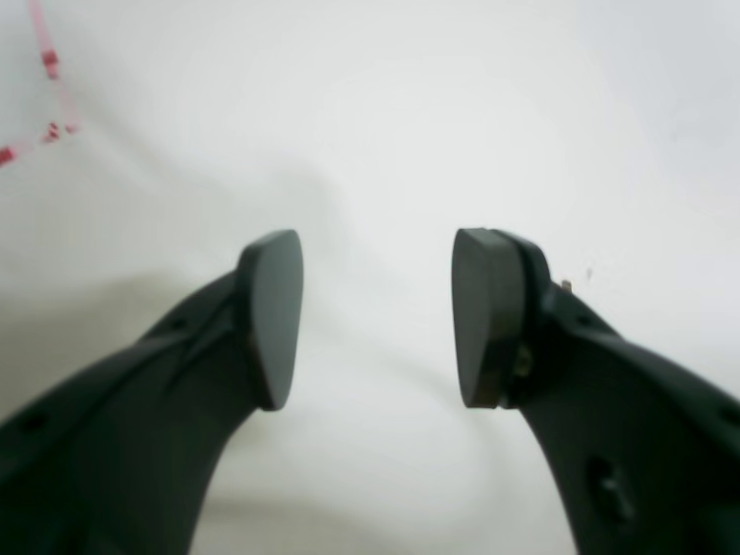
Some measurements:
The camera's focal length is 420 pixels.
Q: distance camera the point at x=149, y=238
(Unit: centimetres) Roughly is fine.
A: about 24 centimetres
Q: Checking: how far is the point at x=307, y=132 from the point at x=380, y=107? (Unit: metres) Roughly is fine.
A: about 0.04 metres
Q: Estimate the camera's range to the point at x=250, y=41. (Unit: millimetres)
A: about 205 millimetres
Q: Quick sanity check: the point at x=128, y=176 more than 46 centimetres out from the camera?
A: nope
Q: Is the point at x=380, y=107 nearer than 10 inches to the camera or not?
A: yep
